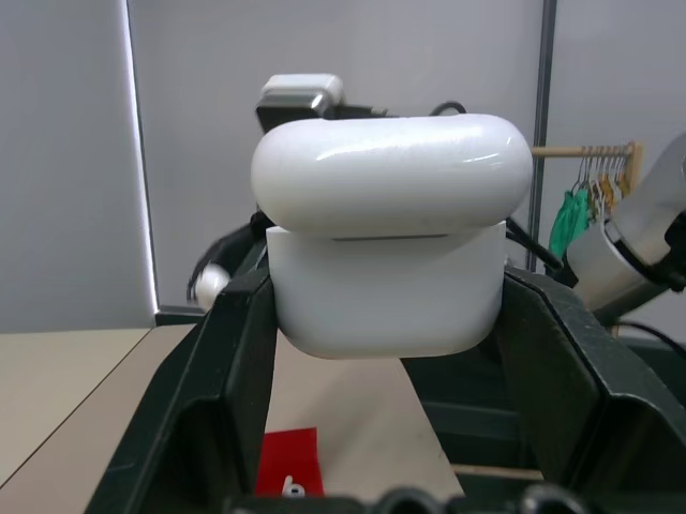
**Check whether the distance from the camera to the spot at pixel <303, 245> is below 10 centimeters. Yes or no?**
yes

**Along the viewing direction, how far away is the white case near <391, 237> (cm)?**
The depth is 8 centimeters.

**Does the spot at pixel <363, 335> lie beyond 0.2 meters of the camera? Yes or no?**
no

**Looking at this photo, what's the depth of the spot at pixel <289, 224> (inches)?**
The camera is 3 inches from the spot at pixel <289, 224>.

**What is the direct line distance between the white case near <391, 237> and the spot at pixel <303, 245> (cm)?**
Estimated: 2 centimeters.

